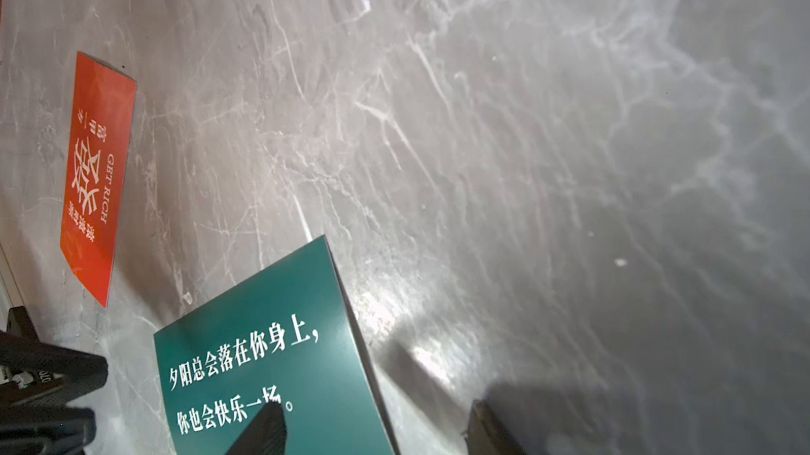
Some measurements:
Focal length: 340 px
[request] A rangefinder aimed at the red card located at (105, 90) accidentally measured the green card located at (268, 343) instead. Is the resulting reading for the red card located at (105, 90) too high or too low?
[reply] too low
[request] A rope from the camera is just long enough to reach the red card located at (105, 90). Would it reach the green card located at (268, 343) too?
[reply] yes
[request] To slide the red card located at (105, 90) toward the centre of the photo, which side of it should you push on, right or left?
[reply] left
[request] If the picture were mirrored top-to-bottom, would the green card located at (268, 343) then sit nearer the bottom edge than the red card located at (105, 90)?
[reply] no
